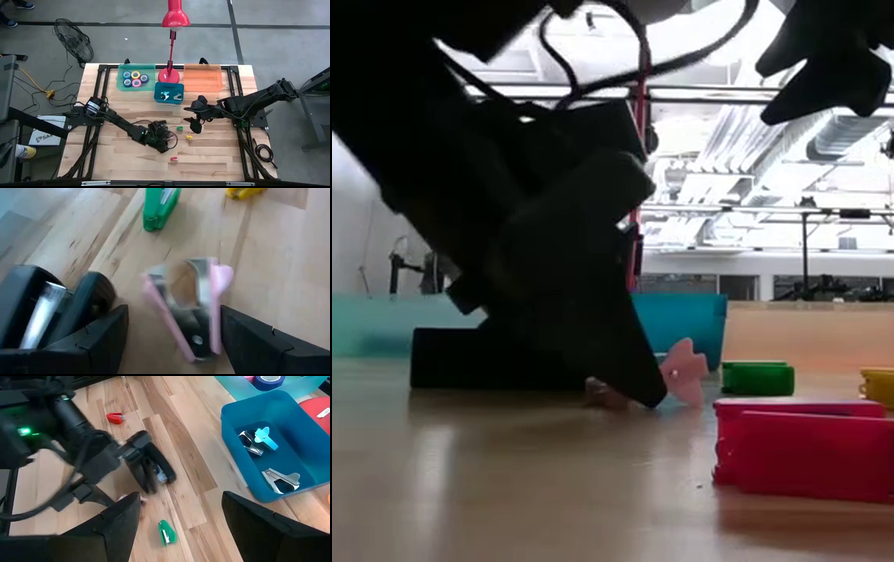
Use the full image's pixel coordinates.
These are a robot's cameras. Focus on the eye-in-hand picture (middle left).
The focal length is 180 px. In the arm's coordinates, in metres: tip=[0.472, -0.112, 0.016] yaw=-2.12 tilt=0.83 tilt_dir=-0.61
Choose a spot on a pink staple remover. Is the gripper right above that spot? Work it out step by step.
Pink staple remover: at (190, 310)
Where the gripper would land: (172, 316)
Error right in the image ≈ 0.009 m
Error up in the image ≈ 0.000 m
Image right, in the arm's axes = (cos(yaw), sin(yaw)) = (cos(-2.12), sin(-2.12)) = (-0.522, -0.853)
Image up, in the arm's axes = (-sin(yaw), cos(yaw)) = (0.853, -0.522)
Move = error right * image right + error up * image up = 0.009 * (-0.522, -0.853) + 0.000 * (0.853, -0.522) = (-0.005, -0.008) m
Goal = tip + move = (0.472, -0.112) + (-0.005, -0.008) = (0.467, -0.120) m
Distance to move = sqrt((-0.005)^2 + (-0.008)^2) = 0.009 m
Lined up (within 0.02 m)? 0.009 < 0.02, so yes
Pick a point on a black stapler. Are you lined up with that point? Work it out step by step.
Black stapler: at (43, 308)
Where the gripper would land: (172, 316)
Error right in the image ≈ -0.067 m
Error up in the image ≈ -0.004 m
Image right, in the arm's axes = (cos(yaw), sin(yaw)) = (cos(-2.12), sin(-2.12)) = (-0.522, -0.853)
Image up, in the arm's axes = (-sin(yaw), cos(yaw)) = (0.853, -0.522)
Move = error right * image right + error up * image up = -0.067 * (-0.522, -0.853) + (-0.004) * (0.853, -0.522) = (0.032, 0.059) m
Goal = tip + move = (0.472, -0.112) + (0.032, 0.059) = (0.504, -0.053) m
Distance to move = sqrt(0.032^2 + 0.059^2) = 0.067 m
Lined up (within 0.02 m)? 0.067 >= 0.02, so no
